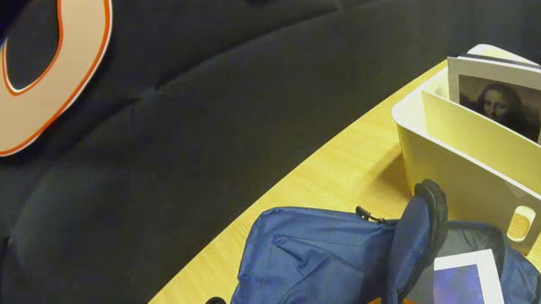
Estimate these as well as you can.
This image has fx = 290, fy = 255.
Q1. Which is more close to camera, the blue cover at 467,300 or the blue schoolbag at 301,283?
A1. blue cover

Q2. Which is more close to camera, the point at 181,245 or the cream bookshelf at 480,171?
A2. cream bookshelf at 480,171

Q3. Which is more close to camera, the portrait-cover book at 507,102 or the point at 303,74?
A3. portrait-cover book at 507,102

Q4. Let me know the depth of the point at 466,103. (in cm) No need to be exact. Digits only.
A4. 34

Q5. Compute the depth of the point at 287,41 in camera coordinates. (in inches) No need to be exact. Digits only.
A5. 18

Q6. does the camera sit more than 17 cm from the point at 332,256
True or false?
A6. true

